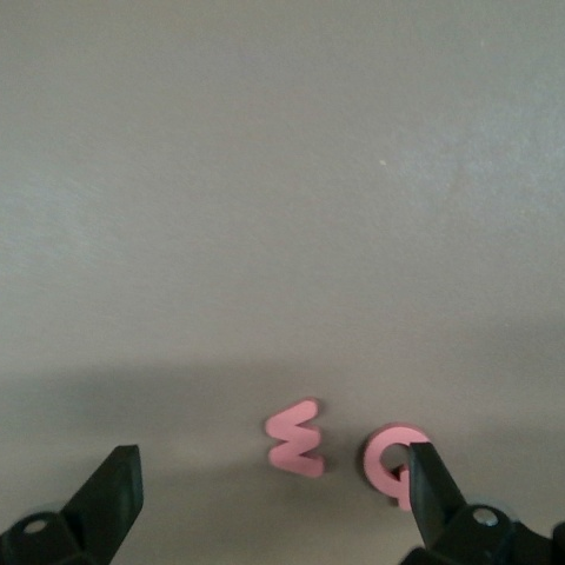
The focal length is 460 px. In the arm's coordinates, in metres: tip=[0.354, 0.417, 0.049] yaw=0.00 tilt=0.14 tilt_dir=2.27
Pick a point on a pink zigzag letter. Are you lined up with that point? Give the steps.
Pink zigzag letter: pixel (299, 438)
Where the gripper would land: (291, 411)
Gap right in the picture ≈ 0.004 m
Gap up in the picture ≈ -0.013 m
Picture right, in the arm's axes = (cos(yaw), sin(yaw)) = (cos(0.00), sin(0.00)) = (1.000, 0.000)
Picture up, in the arm's axes = (-sin(yaw), cos(yaw)) = (0.000, 1.000)
Move = gap right × picture right + gap up × picture up = 0.004 × (1.000, 0.000) + (-0.013) × (0.000, 1.000) = (0.004, -0.013) m
New position = tip + move = (0.354, 0.417) + (0.004, -0.013) = (0.358, 0.404) m
Distance to move = √(0.004² + (-0.013)²) = 0.014 m
Lined up (within 0.02 m)? 0.014 < 0.02, so yes
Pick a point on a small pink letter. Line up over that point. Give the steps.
Small pink letter: pixel (391, 483)
Where the gripper would land: (291, 411)
Gap right in the picture ≈ 0.046 m
Gap up in the picture ≈ -0.033 m
Picture right, in the arm's axes = (cos(yaw), sin(yaw)) = (cos(0.00), sin(0.00)) = (1.000, 0.000)
Picture up, in the arm's axes = (-sin(yaw), cos(yaw)) = (0.000, 1.000)
Move = gap right × picture right + gap up × picture up = 0.046 × (1.000, 0.000) + (-0.033) × (0.000, 1.000) = (0.046, -0.033) m
New position = tip + move = (0.354, 0.417) + (0.046, -0.033) = (0.400, 0.384) m
Distance to move = √(0.046² + (-0.033)²) = 0.057 m
Lined up before the move (within 0.02 m)? 0.057 ≥ 0.02, so no
